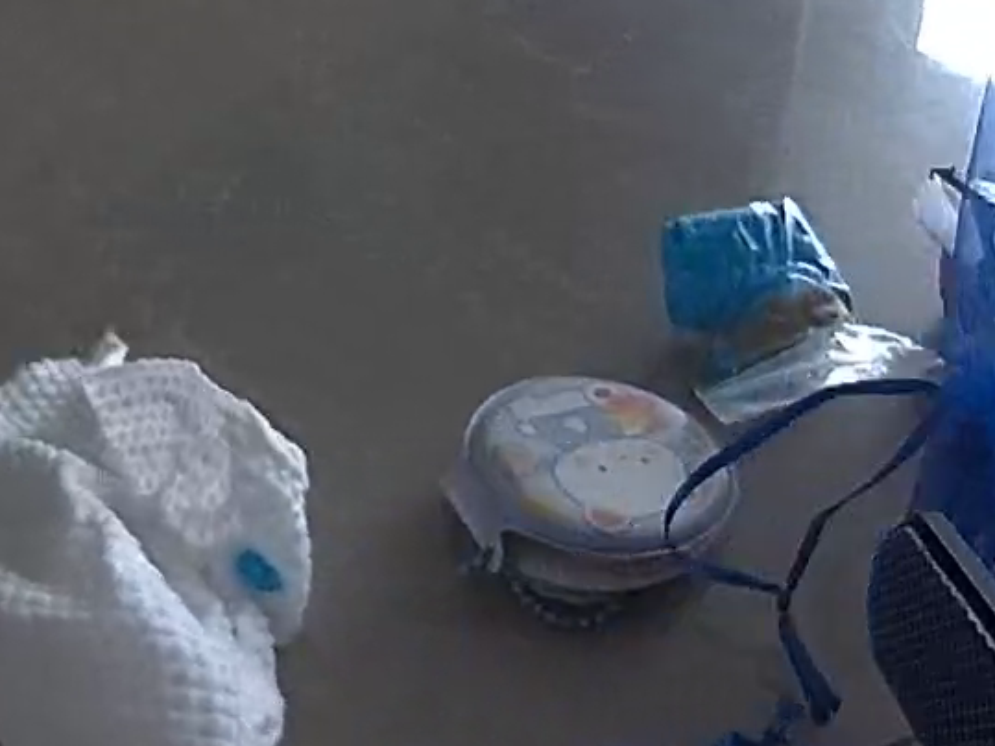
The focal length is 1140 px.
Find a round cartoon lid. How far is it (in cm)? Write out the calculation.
Pixel: (584, 468)
Opposite edges: (466, 449), (736, 489)
Span in pixels = √((736 - 466)² + (489 - 449)²) = 273 px
True span ≈ 5.6 cm
Distance = focal length × true span / span in pixels = 1140 × 5.6 / 273 = 23.4 cm
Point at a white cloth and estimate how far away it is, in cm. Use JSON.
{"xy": [113, 508], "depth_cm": 19.7}
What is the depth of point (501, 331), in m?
0.28
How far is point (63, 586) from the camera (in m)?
0.18
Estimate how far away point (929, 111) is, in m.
0.37
